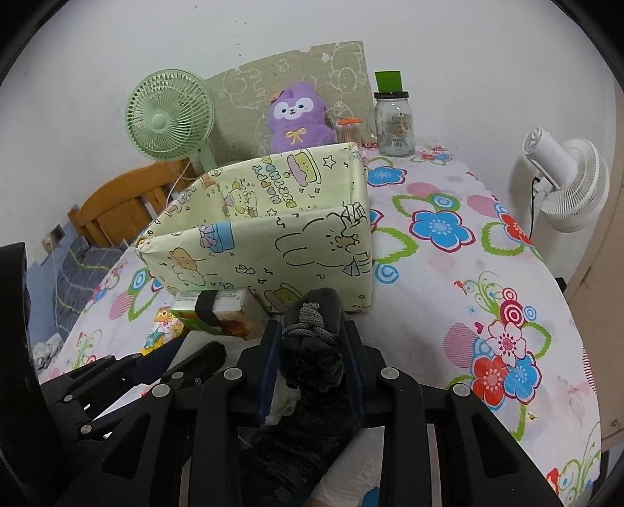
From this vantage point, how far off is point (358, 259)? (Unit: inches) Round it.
6 inches
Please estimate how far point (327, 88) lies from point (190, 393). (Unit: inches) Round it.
25 inches
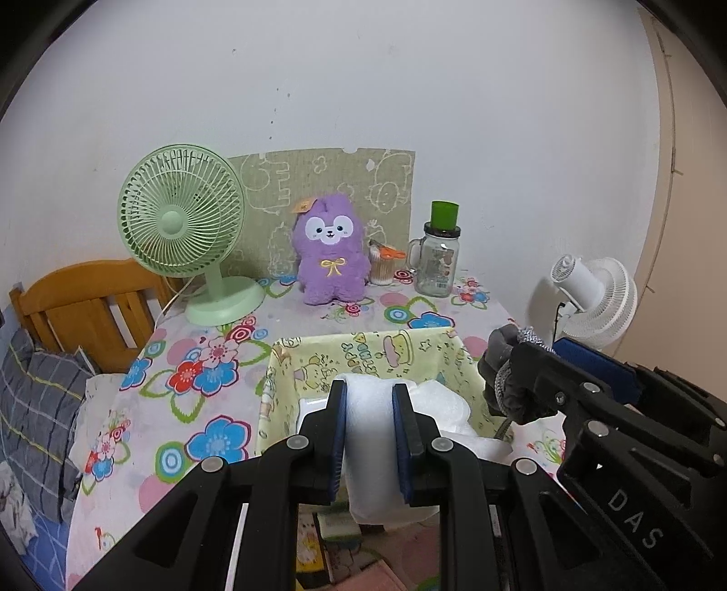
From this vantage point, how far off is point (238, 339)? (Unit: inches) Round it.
17 inches
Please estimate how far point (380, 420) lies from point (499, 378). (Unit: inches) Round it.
3 inches
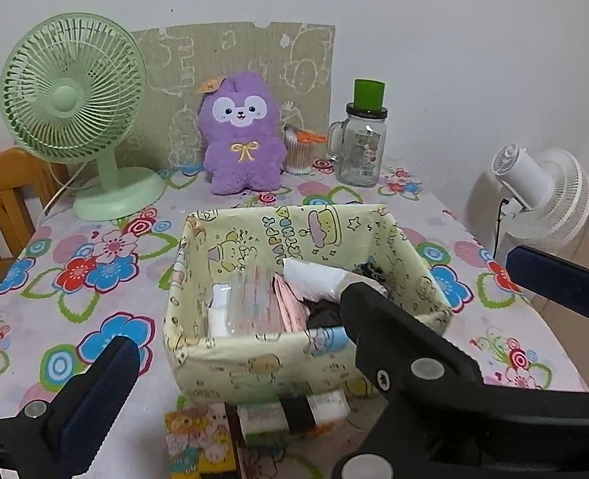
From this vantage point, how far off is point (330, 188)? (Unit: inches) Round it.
22 inches
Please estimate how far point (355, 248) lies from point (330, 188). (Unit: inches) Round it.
10 inches
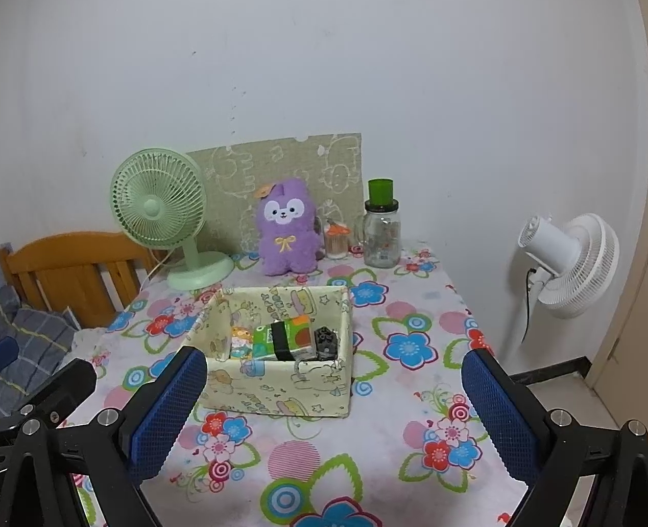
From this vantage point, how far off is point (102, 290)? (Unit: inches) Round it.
34 inches
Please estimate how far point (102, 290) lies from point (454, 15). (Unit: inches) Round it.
52 inches
